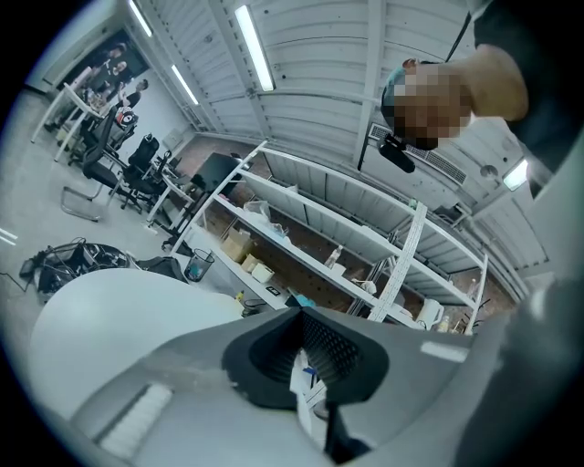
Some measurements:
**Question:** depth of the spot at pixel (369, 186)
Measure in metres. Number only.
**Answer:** 1.10

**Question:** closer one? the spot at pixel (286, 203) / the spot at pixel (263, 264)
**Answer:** spot at pixel (263, 264)

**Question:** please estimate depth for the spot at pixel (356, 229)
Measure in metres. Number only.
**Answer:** 1.00

